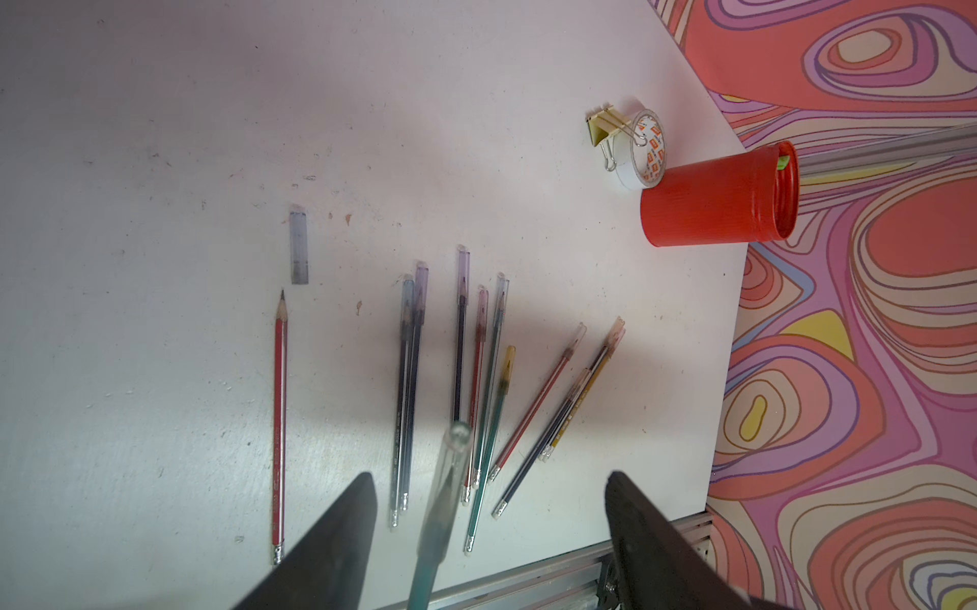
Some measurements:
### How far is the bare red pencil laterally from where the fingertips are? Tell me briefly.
Approximately 148 mm to the left.

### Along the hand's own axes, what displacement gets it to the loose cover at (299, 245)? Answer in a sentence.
I'd say 133 mm to the left, 12 mm up and 167 mm forward.

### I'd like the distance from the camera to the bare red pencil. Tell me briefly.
239 mm, roughly.

